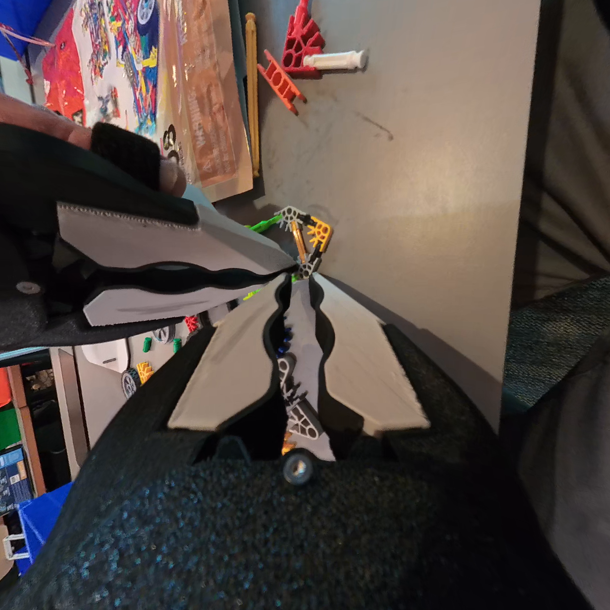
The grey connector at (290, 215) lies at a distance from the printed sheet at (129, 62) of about 9 inches.
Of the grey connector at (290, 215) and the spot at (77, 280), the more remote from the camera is the grey connector at (290, 215).
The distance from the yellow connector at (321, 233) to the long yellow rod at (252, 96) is 4 inches.
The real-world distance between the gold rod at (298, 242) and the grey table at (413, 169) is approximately 3 inches.
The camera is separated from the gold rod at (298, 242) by 6 inches.
